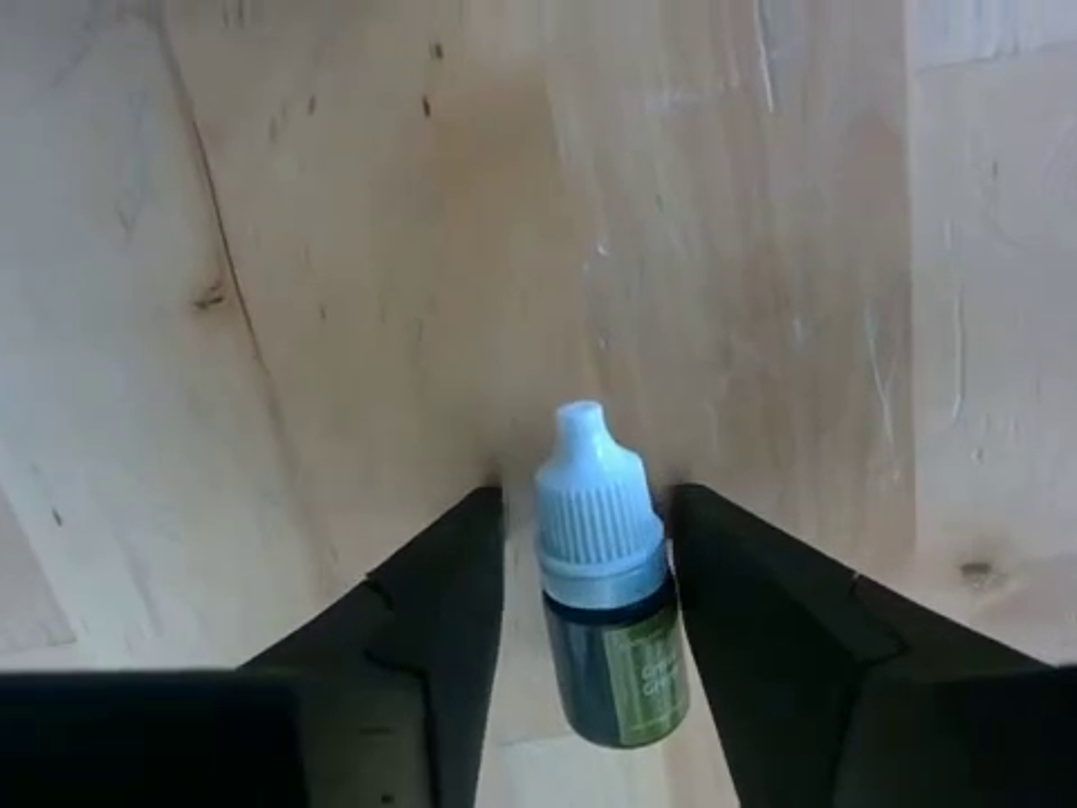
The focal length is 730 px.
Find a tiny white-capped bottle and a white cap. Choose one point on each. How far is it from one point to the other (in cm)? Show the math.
Tiny white-capped bottle: at (611, 593), depth ≈ 9.2 cm
White cap: at (600, 528), depth ≈ 9.1 cm
Offset across the image ≈ 0.8 cm
Depth offset = 9.2 - 9.1 = 0.1 cm
Total distance = sqrt(offset across the image^2 + depth offset^2) = sqrt(0.8^2 + 0.1^2) = 0.8 cm
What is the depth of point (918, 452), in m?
0.10
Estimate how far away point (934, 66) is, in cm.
8.7
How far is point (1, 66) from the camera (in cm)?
8.7
